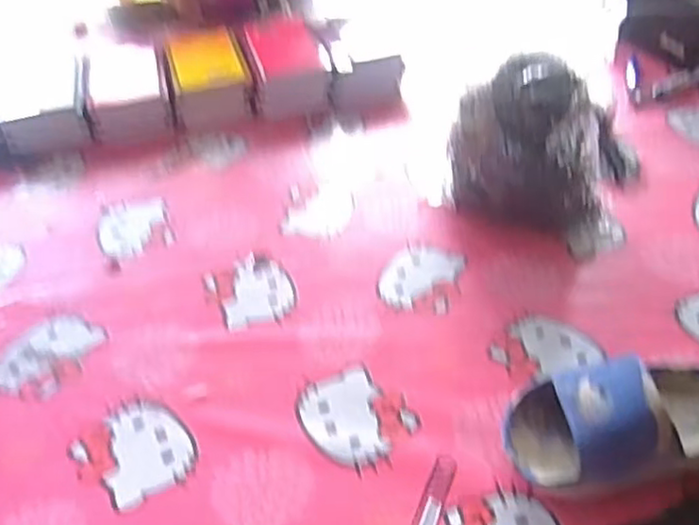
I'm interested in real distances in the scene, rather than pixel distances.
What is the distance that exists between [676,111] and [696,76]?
3.62 inches

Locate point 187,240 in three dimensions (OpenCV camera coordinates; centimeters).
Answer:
(-15.6, -2.2, 63.8)

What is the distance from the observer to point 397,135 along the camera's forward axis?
767 mm

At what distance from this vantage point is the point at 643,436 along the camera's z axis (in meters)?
0.41

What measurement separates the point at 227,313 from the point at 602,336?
0.31m

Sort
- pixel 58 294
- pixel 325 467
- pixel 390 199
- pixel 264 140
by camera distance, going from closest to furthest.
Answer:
1. pixel 325 467
2. pixel 58 294
3. pixel 390 199
4. pixel 264 140

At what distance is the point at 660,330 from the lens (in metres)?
0.53

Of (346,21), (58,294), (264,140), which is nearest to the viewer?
(58,294)

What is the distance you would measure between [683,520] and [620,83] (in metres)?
0.56

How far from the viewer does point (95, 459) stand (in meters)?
0.47

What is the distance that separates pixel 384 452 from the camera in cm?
46.0

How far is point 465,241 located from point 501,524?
27.1cm

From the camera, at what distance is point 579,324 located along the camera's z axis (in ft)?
1.78

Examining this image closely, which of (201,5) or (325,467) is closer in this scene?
(325,467)

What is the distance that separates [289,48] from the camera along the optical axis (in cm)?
82.2

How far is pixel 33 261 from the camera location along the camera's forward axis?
63.0 cm

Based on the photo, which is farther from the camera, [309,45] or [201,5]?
[201,5]

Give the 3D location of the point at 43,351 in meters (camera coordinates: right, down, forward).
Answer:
(-0.249, 0.073, 0.545)

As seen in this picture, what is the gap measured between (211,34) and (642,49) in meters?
0.63

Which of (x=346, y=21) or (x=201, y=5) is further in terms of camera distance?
(x=346, y=21)

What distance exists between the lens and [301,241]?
63.0 centimetres

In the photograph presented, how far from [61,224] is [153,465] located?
311mm

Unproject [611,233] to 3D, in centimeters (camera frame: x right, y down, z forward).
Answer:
(24.9, -2.7, 61.5)
